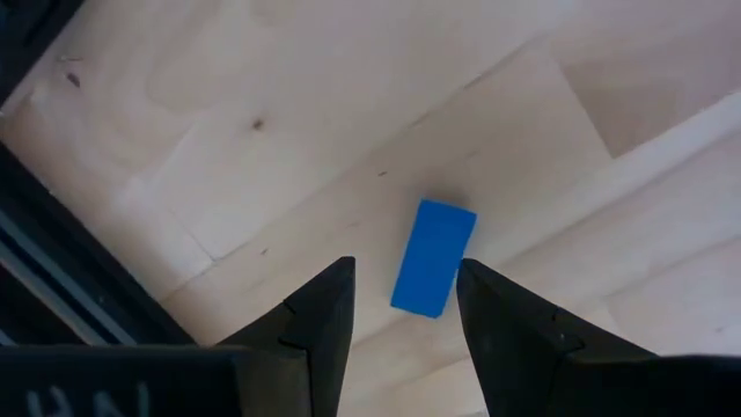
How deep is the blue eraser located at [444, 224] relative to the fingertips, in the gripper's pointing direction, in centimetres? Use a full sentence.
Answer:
In the pointing direction, the distance still to close between the jaws and the blue eraser located at [444, 224] is 2.1 centimetres.
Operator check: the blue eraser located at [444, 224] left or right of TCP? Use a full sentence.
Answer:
To reach the blue eraser located at [444, 224], the hand has to go right.
